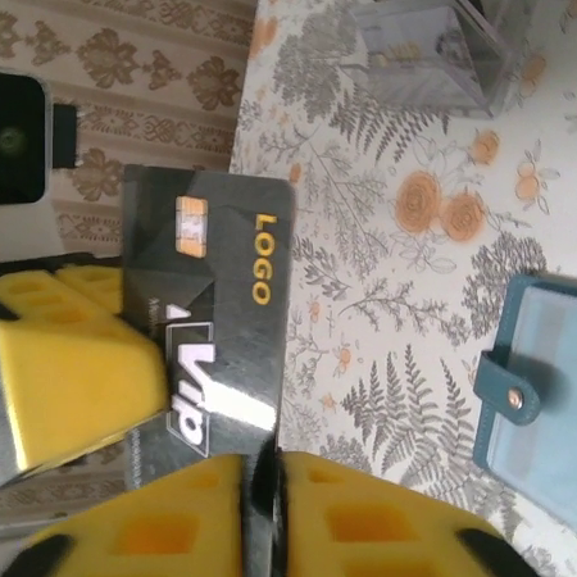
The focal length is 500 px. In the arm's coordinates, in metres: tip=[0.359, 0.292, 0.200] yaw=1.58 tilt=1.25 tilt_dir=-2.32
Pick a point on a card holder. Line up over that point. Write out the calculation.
Card holder: pixel (569, 375)
Spot straight below the gripper: (262, 475)
Gap right in the image: about -0.052 m (measured in the arm's xy plane; from this camera angle, the point appears right of the landing spot)
Gap up in the image: about 0.027 m
Image right, in the arm's axes = (cos(yaw), sin(yaw)) = (cos(1.58), sin(1.58)) = (-0.009, 1.000)
Image up, in the arm's axes = (-sin(yaw), cos(yaw)) = (-1.000, -0.009)
Move = gap right * image right + gap up * image up = -0.052 * (-0.009, 1.000) + 0.027 * (-1.000, -0.009) = (-0.027, -0.052) m
Target = tip + move = (0.359, 0.292) + (-0.027, -0.052) = (0.332, 0.240) m
Distance to move = sqrt((-0.027)^2 + (-0.052)^2) = 0.059 m
Lined up before the move (within 0.02 m)? 0.059 >= 0.02, so no
